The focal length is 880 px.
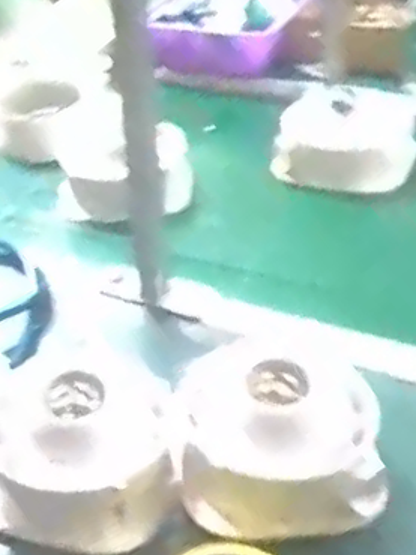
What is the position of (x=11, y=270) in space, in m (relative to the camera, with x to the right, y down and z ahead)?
(-0.193, -0.006, 0.852)

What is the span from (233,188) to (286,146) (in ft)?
0.255

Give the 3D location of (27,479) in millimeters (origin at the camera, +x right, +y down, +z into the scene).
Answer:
(-117, 131, 570)

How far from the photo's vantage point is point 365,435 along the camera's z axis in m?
0.585

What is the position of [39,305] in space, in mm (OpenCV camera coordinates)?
(-151, 25, 783)

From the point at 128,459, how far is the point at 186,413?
0.176ft

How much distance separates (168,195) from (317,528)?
0.432 m

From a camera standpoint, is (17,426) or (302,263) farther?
(302,263)

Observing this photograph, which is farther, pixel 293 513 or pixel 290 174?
pixel 290 174

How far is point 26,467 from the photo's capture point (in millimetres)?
574

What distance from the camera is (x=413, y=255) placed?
0.858 meters

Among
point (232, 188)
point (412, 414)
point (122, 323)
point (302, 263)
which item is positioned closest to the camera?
point (412, 414)

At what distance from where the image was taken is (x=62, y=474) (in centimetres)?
56.4

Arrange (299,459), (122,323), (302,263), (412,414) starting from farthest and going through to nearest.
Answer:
(302,263) → (122,323) → (412,414) → (299,459)

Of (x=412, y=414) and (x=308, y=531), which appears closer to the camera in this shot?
(x=308, y=531)

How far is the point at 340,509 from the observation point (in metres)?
0.593

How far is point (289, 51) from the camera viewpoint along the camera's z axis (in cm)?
115.9

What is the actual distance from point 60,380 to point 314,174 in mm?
437

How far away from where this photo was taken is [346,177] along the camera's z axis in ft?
3.050

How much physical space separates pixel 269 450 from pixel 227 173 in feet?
1.672

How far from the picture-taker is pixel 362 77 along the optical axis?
43.18 inches

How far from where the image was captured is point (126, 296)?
81.9cm
